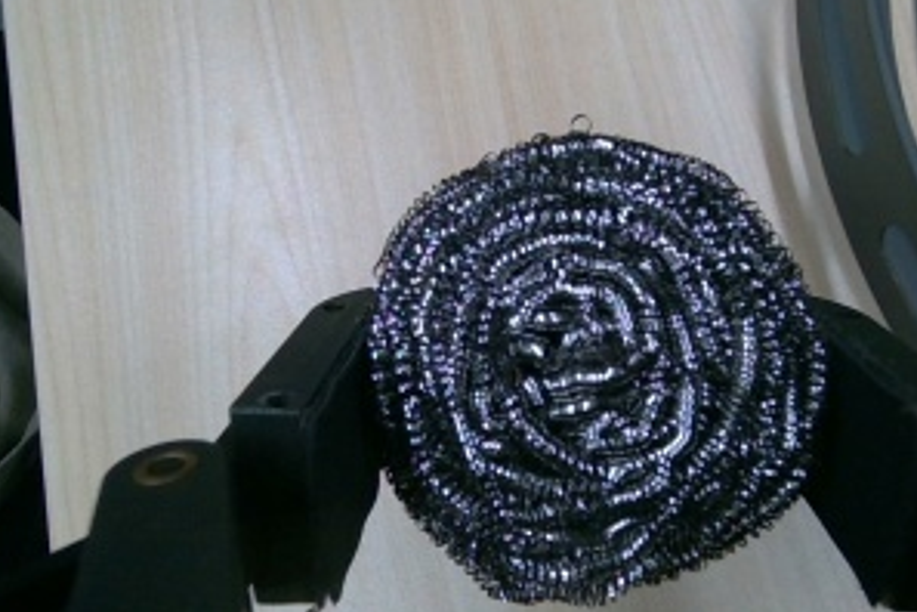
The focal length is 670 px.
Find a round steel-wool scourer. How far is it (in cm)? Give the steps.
Location: (600, 353)
Endpoints: (518, 146), (662, 580)
Apparent span = sqrt((662 - 518)**2 + (580 - 146)**2) = 457 px
Real span ~ 5.5 cm
Depth = focal length * real span / apparent span = 670 * 5.5 / 457 = 8.1 cm
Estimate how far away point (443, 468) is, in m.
0.08
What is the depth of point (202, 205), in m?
0.20
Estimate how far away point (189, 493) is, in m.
0.06
